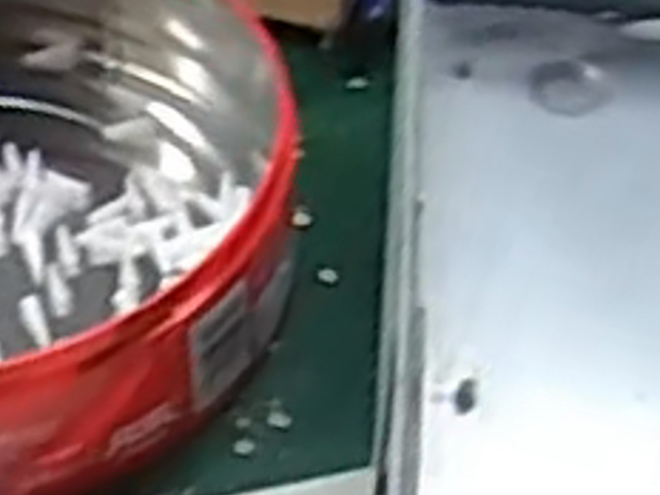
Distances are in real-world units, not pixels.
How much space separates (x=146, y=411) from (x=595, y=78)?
0.733ft

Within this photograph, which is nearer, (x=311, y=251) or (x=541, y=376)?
(x=541, y=376)

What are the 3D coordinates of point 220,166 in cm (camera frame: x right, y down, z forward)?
(-4.0, -2.9, 62.0)

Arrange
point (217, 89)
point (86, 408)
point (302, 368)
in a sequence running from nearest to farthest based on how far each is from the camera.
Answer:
1. point (86, 408)
2. point (302, 368)
3. point (217, 89)

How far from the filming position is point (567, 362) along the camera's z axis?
54.2cm

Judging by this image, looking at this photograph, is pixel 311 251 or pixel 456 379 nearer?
pixel 456 379

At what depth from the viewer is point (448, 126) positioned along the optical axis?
61.1 centimetres

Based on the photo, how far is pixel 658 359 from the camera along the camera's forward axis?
544mm

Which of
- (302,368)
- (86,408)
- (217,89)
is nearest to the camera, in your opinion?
(86,408)

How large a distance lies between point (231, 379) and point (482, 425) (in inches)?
3.12

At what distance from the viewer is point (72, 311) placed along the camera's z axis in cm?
57.6

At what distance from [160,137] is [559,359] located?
179 millimetres

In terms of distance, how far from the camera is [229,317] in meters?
0.530

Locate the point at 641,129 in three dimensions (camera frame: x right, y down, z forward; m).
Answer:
(0.109, -0.042, 0.613)

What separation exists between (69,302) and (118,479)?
8.3 cm

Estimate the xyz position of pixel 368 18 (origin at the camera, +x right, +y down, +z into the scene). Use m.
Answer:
(0.015, -0.090, 0.673)

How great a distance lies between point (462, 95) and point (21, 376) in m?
0.219

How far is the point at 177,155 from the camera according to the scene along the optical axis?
0.624 m

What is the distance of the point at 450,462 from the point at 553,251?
0.086 meters

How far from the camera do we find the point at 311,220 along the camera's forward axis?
619 millimetres

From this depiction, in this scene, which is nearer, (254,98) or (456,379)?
(456,379)

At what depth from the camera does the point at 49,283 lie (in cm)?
58.6

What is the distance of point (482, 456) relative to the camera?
0.527 meters
